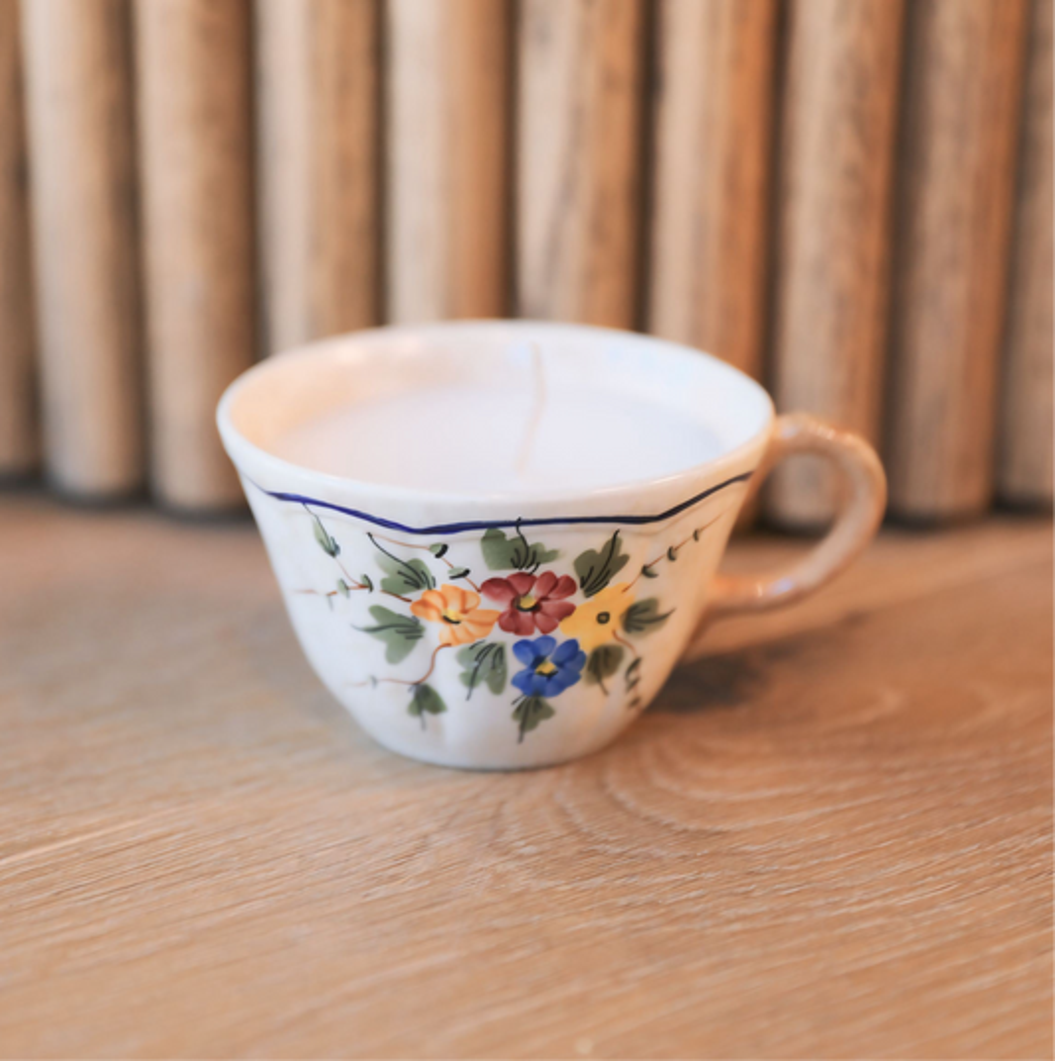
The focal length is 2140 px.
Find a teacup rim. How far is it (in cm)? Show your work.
Pixel: (481, 501)
Endpoints: (220, 434), (763, 442)
Span in the image = √((763 - 220)² + (442 - 434)²) = 543 px
Physical span ≈ 9.0 cm
Distance from the camera = focal length × physical span / span in the image = 2140 × 9.0 / 543 = 35.5 cm
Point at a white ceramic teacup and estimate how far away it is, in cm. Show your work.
Pixel: (521, 559)
Endpoints: (272, 553), (877, 517)
Span in the image = √((877 - 272)² + (553 - 517)²) = 606 px
Physical span ≈ 10.5 cm
Distance from the camera = focal length × physical span / span in the image = 2140 × 10.5 / 606 = 37.1 cm
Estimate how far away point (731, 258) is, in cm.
46.2
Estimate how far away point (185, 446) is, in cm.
48.6
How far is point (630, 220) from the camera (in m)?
0.467
